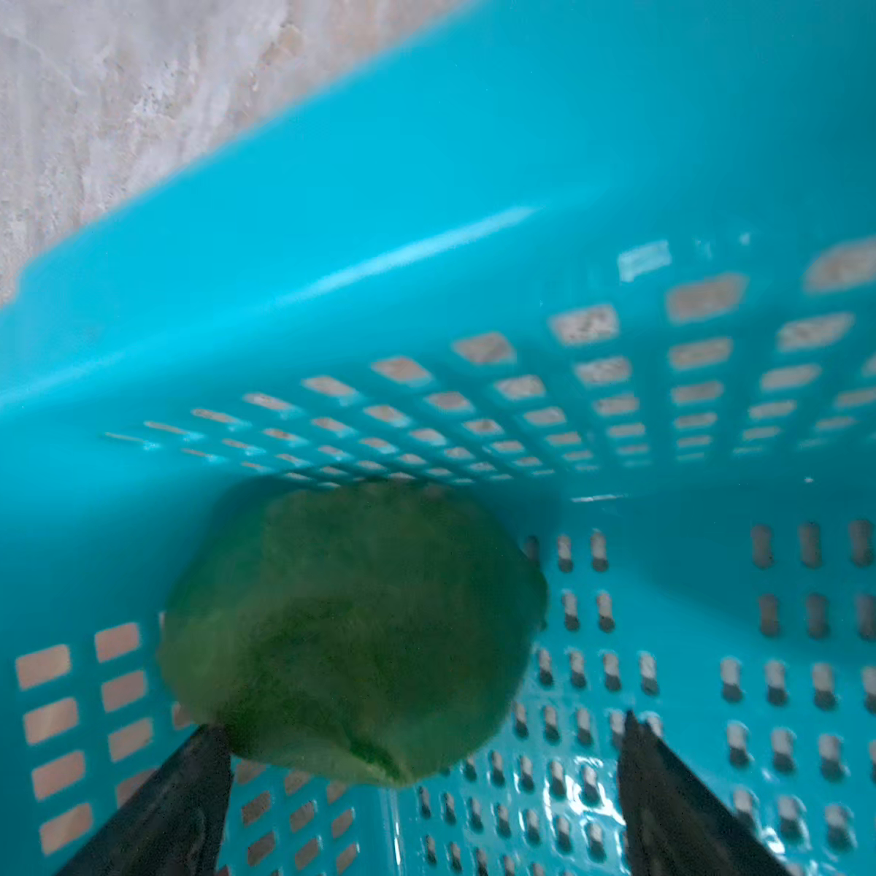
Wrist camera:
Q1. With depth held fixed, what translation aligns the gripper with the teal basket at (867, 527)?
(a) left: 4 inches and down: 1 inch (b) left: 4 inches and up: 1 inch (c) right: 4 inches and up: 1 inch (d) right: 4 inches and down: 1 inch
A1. (c)

